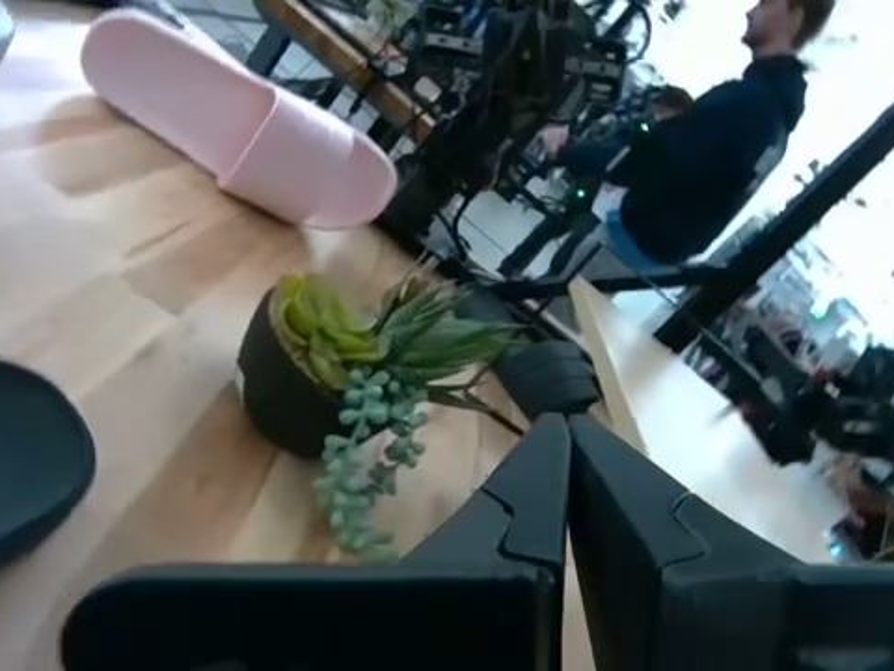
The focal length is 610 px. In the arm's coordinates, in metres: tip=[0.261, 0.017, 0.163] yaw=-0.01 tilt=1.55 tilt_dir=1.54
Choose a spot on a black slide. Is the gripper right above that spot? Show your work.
Black slide: at (6, 438)
Where the gripper would land: below the image
Error right in the image ≈ -0.108 m
Error up in the image ≈ 0.079 m
Image right, in the arm's axes = (cos(yaw), sin(yaw)) = (cos(-0.01), sin(-0.01)) = (1.000, -0.010)
Image up, in the arm's axes = (-sin(yaw), cos(yaw)) = (0.010, 1.000)
Move = error right × image right + error up × image up = -0.108 × (1.000, -0.010) + 0.079 × (0.010, 1.000) = (-0.107, 0.080) m
New position = tip + move = (0.261, 0.017) + (-0.107, 0.080) = (0.154, 0.097) m
Distance to move = √((-0.107)² + 0.080²) = 0.134 m
Lined up (within 0.02 m)? 0.134 ≥ 0.02, so no
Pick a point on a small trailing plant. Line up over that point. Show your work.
Small trailing plant: at (379, 360)
Where the gripper would land: below the image
Error right in the image ≈ -0.019 m
Error up in the image ≈ 0.205 m
Image right, in the arm's axes = (cos(yaw), sin(yaw)) = (cos(-0.01), sin(-0.01)) = (1.000, -0.010)
Image up, in the arm's axes = (-sin(yaw), cos(yaw)) = (0.010, 1.000)
Move = error right × image right + error up × image up = -0.019 × (1.000, -0.010) + 0.205 × (0.010, 1.000) = (-0.017, 0.205) m
New position = tip + move = (0.261, 0.017) + (-0.017, 0.205) = (0.244, 0.222) m
Distance to move = √((-0.017)² + 0.205²) = 0.206 m
Lined up to begin with (within 0.02 m)? 0.206 ≥ 0.02, so no
